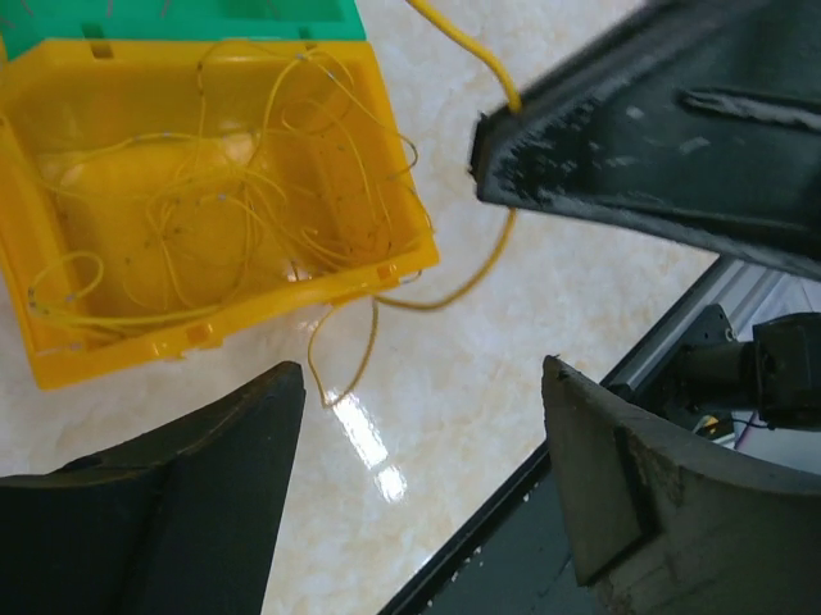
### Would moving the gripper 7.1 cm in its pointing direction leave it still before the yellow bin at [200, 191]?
Yes.

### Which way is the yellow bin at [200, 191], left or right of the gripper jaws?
Going by the photo, left.

